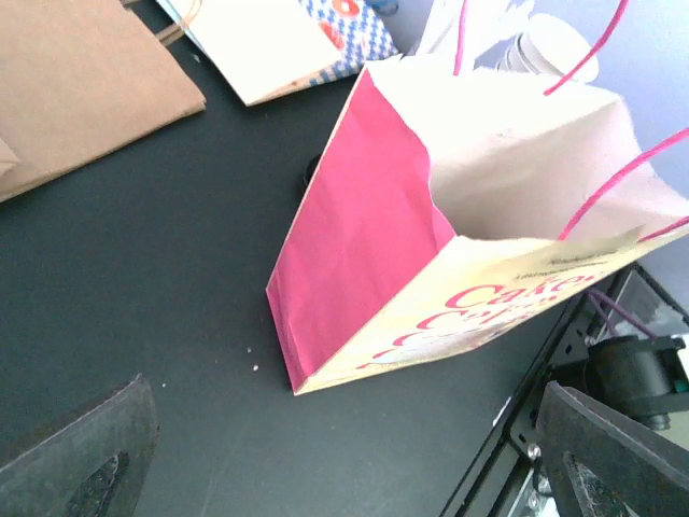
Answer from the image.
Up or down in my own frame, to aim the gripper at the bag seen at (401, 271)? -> down
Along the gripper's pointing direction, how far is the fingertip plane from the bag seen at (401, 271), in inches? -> 4.8 in
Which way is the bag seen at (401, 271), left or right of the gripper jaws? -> right
